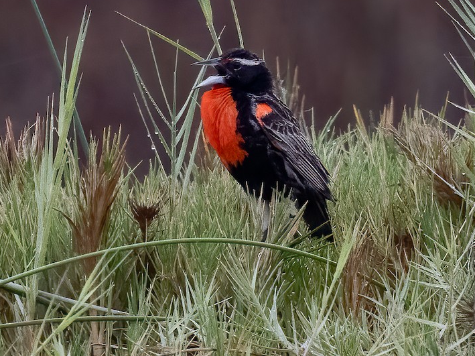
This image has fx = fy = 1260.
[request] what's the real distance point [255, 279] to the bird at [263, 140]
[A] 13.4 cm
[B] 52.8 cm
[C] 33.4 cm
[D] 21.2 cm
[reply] C
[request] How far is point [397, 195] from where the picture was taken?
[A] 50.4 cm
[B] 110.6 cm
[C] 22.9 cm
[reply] B
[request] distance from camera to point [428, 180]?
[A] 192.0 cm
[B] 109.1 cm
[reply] B
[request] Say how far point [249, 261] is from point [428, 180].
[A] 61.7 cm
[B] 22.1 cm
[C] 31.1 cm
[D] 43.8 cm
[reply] B
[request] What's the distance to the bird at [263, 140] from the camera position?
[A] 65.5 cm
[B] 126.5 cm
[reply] B
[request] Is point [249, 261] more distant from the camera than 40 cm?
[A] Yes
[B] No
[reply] A
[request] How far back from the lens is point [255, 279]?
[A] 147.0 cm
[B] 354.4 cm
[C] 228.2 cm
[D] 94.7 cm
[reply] D
